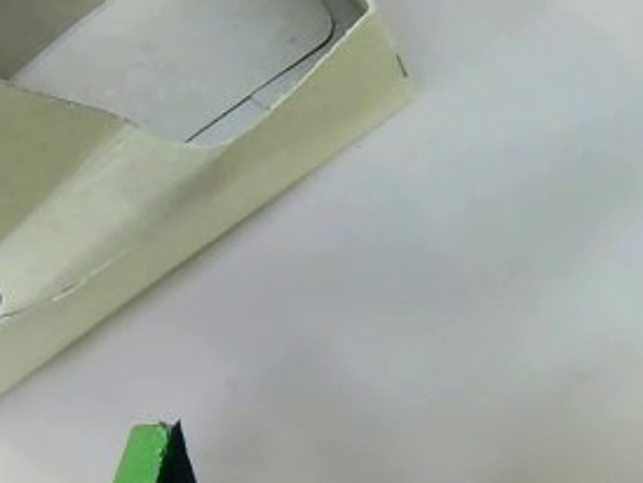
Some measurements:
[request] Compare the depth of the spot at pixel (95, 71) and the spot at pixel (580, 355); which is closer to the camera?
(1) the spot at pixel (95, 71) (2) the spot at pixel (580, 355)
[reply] (2) the spot at pixel (580, 355)
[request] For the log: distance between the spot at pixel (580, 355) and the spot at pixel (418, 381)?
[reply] 0.05 m
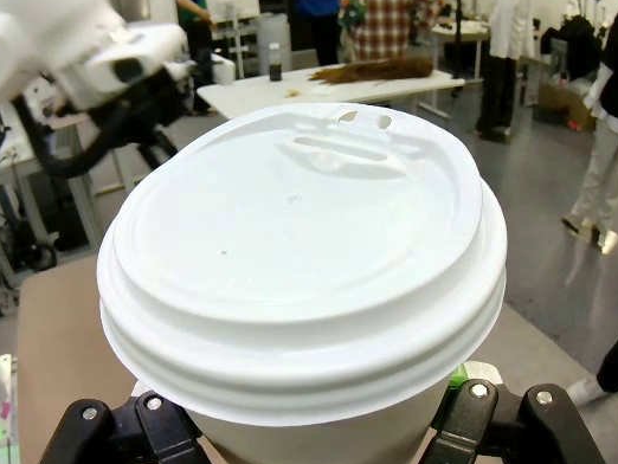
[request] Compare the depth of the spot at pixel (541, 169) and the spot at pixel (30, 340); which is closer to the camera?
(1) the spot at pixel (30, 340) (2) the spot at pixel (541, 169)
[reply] (1) the spot at pixel (30, 340)
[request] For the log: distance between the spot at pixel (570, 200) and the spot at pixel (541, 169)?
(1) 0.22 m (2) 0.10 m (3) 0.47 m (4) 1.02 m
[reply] (3) 0.47 m
